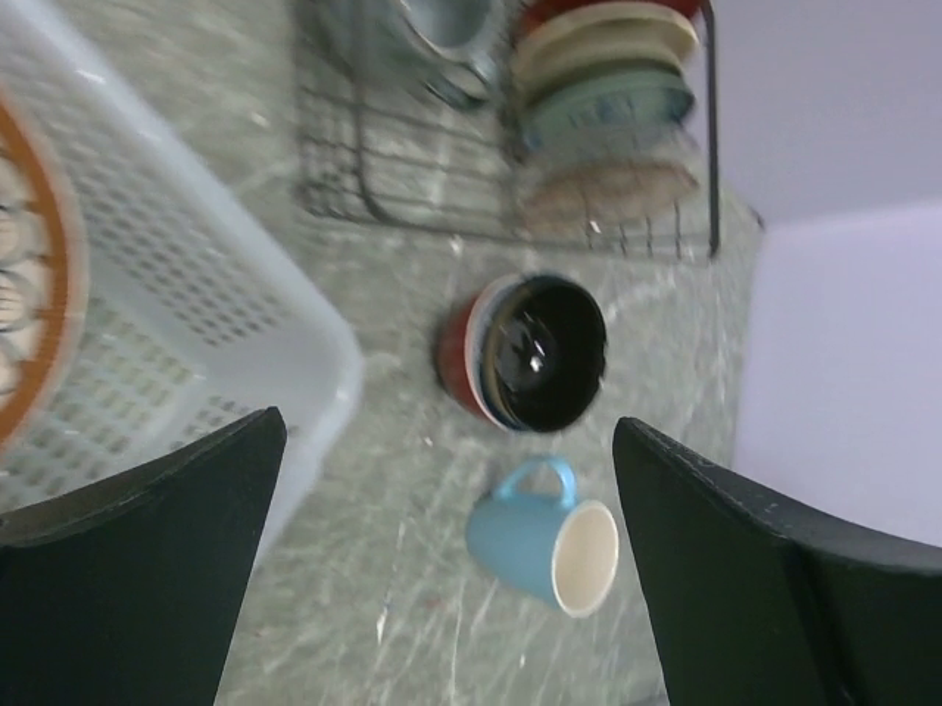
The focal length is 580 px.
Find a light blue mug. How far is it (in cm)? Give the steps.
Pixel: (548, 544)
Edge pixels: (499, 485), (603, 602)
Span in the image = √((603 − 499)² + (602 − 485)²) = 157 px
Actual span ≈ 11.9 cm
Depth = focal length × actual span / span in the image = 580 × 11.9 / 157 = 44.0 cm
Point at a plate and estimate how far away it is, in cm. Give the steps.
Pixel: (607, 33)
Edge pixels: (511, 65), (690, 24)
Span in the image = √((690 − 511)² + (65 − 24)²) = 184 px
Actual span ≈ 13.8 cm
Depth = focal length × actual span / span in the image = 580 × 13.8 / 184 = 43.5 cm
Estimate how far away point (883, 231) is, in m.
0.83
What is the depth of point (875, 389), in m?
0.79
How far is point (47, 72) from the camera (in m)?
0.21
